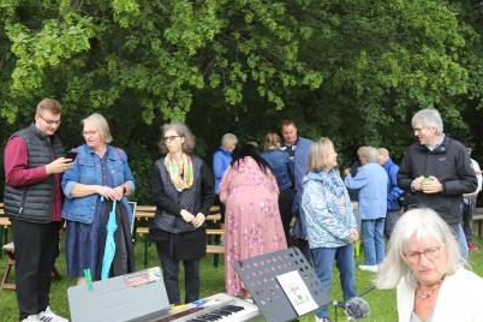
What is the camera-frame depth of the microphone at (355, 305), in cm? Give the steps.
Edges: (332, 305), (373, 289)
Physical span across the view ≈ 19.7 cm
Span in pixels = √((373 − 332)² + (305 − 289)²) = 44 px
Focal length ≈ 540 px
Distance from the camera = focal length × physical span / span in pixels = 540 × 19.7 / 44 = 241.8 cm
